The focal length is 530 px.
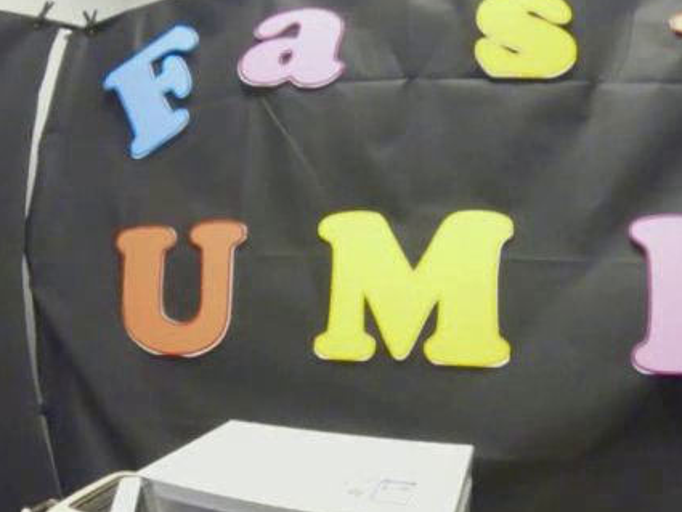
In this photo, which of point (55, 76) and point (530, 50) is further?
point (55, 76)

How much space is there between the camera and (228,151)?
0.991 metres

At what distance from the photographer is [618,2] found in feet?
2.726

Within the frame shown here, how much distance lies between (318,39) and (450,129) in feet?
1.197

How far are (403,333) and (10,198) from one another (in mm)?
899

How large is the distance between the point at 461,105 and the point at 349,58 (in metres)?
0.263

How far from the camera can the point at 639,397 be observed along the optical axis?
724mm

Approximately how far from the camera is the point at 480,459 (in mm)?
792

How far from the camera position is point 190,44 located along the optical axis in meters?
1.002

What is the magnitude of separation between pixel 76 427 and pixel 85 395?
0.083m

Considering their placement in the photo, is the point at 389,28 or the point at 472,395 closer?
the point at 472,395

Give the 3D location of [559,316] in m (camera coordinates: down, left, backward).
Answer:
(0.105, -0.365, -0.798)

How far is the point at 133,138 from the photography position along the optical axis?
97.7 centimetres

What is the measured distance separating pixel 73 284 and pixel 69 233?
120 mm

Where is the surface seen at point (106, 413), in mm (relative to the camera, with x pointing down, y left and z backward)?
(328, 477, -902)

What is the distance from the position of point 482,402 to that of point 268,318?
1.392ft

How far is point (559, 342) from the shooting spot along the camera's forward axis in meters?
0.790

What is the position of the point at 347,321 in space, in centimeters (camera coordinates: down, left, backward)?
(13.3, -1.1, -91.1)

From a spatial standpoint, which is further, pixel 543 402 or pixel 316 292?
pixel 316 292

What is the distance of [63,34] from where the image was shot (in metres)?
1.087

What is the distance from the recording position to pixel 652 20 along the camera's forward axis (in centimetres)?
80.3
